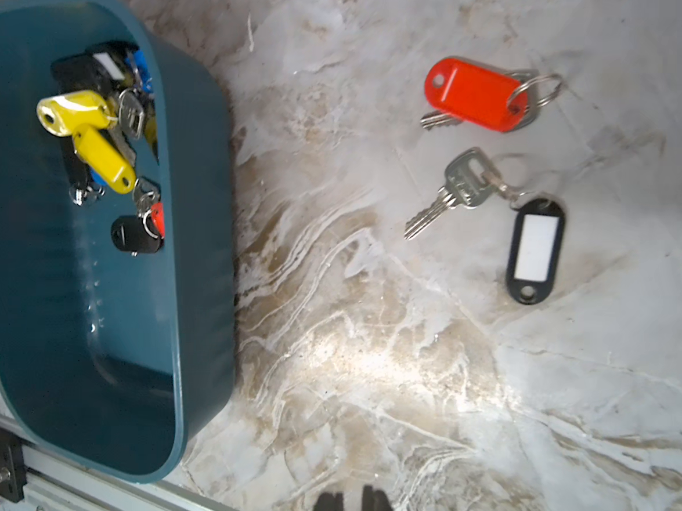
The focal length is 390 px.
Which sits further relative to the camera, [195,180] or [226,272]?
[226,272]

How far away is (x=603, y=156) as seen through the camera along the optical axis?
0.174m

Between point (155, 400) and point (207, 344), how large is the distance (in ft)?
0.360

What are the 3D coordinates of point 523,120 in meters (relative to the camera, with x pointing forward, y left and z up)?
(0.183, -0.084, 0.058)

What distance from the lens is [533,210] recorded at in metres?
0.185

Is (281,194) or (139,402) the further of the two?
(139,402)

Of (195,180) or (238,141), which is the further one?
(238,141)

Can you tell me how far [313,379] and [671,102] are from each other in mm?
221

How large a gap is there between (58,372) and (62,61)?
0.199 metres

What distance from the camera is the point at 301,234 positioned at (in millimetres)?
237

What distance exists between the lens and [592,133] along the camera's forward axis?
0.574ft

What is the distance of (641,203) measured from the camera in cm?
17.1

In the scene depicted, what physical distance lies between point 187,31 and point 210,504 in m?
0.313

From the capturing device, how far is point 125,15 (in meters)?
0.181

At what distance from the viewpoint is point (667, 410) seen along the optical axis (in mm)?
175

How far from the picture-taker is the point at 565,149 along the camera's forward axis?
0.589 feet

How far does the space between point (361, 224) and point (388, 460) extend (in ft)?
0.448

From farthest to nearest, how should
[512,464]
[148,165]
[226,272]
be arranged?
[148,165] → [226,272] → [512,464]

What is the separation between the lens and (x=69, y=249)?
0.298 metres

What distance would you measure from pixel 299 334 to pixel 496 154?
0.148 meters

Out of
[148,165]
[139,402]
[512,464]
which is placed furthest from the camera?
[139,402]

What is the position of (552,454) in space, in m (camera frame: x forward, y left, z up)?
(0.196, -0.112, -0.099)

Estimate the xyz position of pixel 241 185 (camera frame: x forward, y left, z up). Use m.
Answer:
(0.248, 0.061, 0.040)
